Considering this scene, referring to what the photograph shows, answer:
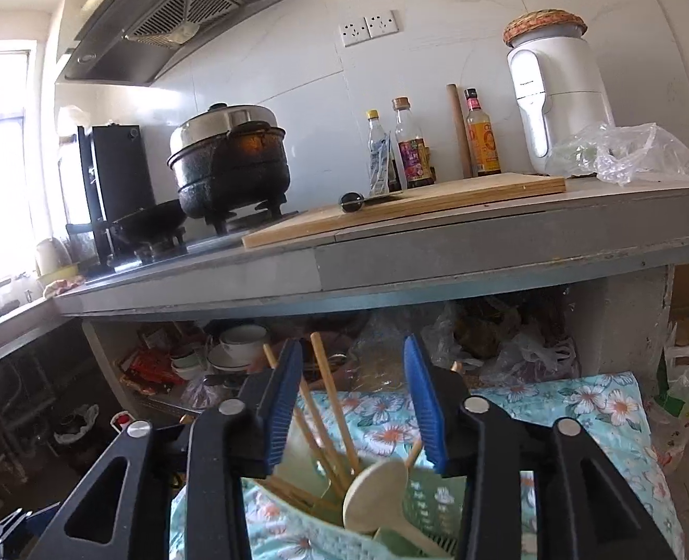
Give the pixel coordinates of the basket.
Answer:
(334, 549)

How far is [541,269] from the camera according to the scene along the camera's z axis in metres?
0.302

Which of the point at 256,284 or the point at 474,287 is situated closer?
the point at 474,287

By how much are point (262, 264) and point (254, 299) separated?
5.9 cm

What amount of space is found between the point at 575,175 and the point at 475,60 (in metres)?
0.537

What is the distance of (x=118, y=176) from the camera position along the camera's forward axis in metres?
1.029

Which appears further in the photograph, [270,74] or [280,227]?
[270,74]

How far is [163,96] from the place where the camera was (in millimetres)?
1045

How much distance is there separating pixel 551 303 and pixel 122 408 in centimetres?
143.1

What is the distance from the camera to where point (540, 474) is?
0.195ft

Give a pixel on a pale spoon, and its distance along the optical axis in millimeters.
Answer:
(376, 497), 165 millimeters

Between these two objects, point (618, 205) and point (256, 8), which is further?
point (256, 8)

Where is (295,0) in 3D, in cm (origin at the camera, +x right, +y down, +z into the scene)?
(-17.2, -92.8, 75.8)

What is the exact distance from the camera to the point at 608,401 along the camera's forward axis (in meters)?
0.307

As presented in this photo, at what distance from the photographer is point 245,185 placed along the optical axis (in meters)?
0.607

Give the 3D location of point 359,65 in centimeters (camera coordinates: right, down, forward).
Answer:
(4.1, -62.3, 78.6)

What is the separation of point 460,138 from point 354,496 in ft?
2.743

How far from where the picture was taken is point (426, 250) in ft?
1.119

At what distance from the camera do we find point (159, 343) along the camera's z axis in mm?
1062
